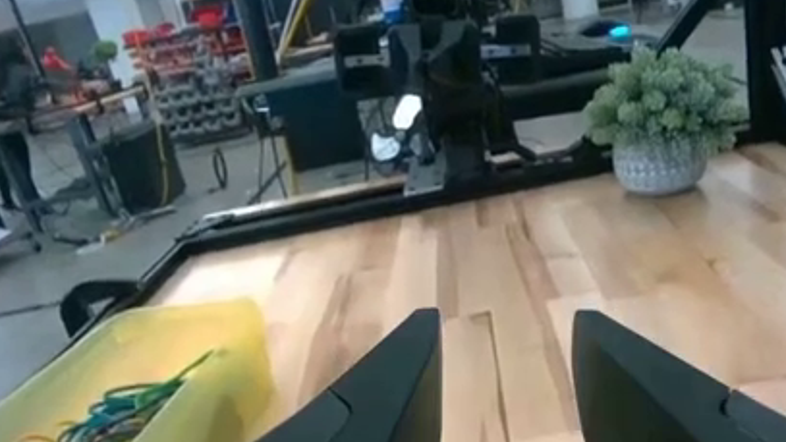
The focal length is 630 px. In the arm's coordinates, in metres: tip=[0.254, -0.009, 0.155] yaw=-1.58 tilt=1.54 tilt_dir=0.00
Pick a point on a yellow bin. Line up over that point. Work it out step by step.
Yellow bin: pixel (186, 329)
Spot straight below the gripper: below the image
Gap right in the image ≈ -0.197 m
Gap up in the image ≈ 0.235 m
Image right, in the arm's axes = (cos(yaw), sin(yaw)) = (cos(-1.58), sin(-1.58)) = (-0.009, -1.000)
Image up, in the arm's axes = (-sin(yaw), cos(yaw)) = (1.000, -0.009)
Move = gap right × image right + gap up × image up = -0.197 × (-0.009, -1.000) + 0.235 × (1.000, -0.009) = (0.237, 0.195) m
Target = tip + move = (0.254, -0.009) + (0.237, 0.195) = (0.491, 0.186) m
Distance to move = √(0.237² + 0.195²) = 0.307 m
Already lined up (within 0.02 m)? 0.307 ≥ 0.02, so no
